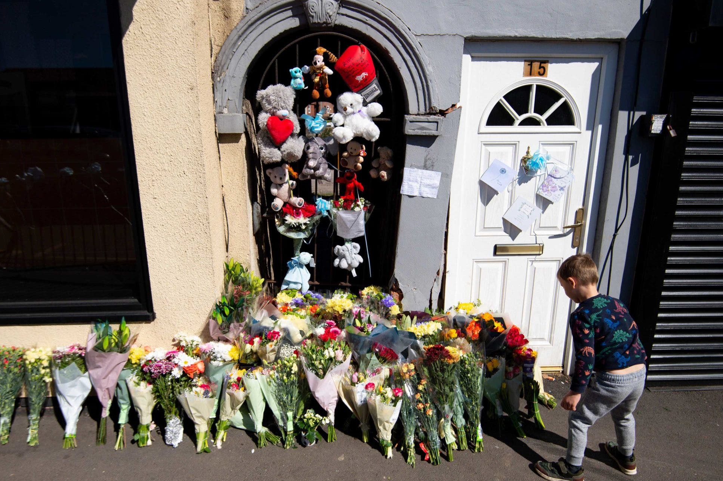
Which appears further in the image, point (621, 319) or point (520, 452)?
point (520, 452)

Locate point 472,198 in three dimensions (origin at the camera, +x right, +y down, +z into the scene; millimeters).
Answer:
(917, -349, 3921)

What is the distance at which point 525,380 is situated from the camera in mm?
3479

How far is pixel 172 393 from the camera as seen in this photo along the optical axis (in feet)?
10.2

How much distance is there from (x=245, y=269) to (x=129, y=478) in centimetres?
165

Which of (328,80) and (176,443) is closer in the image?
(176,443)

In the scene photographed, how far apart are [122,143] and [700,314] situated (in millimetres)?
4713

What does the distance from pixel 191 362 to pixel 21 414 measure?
4.96ft

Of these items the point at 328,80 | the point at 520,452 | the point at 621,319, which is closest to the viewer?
the point at 621,319

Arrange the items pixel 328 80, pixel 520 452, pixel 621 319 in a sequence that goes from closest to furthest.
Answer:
1. pixel 621 319
2. pixel 520 452
3. pixel 328 80

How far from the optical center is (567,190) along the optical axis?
391 centimetres

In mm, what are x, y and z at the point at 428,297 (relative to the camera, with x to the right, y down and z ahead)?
(564, 478, 3982)

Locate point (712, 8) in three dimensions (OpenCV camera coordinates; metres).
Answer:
(2.42, -1.60, 3.31)

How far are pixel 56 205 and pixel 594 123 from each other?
439 cm

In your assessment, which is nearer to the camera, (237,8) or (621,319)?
(621,319)

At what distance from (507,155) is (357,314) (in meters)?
1.77

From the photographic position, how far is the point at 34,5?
3445mm

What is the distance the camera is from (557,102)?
378cm

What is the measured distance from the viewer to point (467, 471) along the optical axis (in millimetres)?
3033

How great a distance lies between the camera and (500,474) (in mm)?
3018

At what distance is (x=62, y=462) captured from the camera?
120 inches

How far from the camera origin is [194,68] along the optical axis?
320 cm

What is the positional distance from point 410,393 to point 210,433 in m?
1.45
